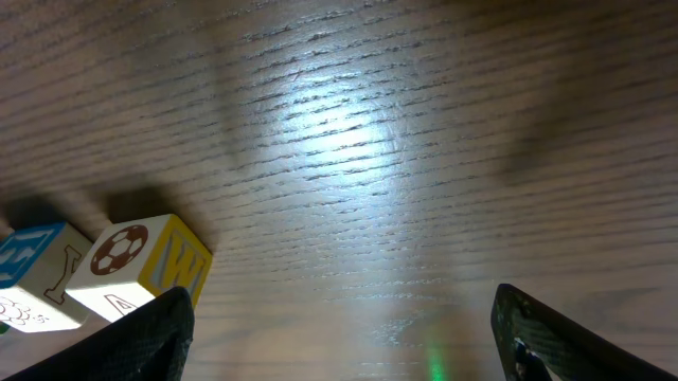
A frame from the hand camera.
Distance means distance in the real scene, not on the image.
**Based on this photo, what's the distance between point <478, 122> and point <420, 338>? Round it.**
13 cm

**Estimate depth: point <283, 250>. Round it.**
14 cm

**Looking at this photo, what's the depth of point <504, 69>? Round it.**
8 cm

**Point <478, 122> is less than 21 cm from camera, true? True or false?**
true

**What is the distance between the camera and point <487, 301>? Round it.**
15 cm

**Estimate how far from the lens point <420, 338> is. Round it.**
18 cm

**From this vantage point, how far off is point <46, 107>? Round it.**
10 cm

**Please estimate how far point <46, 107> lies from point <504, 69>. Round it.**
13 cm

